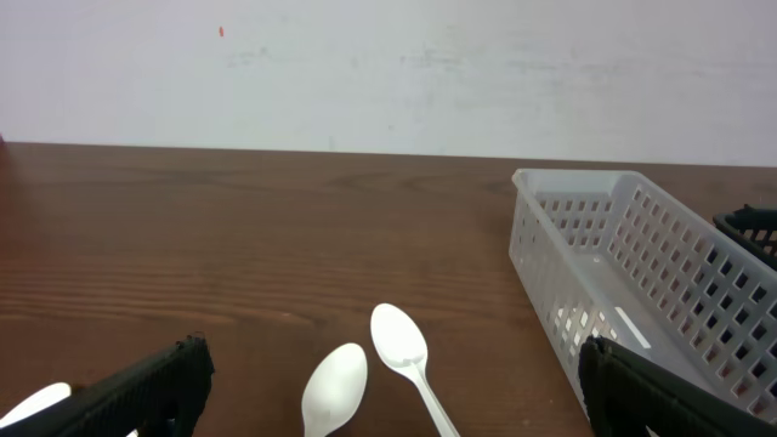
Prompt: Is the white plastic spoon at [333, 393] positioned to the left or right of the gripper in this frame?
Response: left

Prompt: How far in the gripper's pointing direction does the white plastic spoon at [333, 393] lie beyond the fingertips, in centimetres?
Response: 10.7

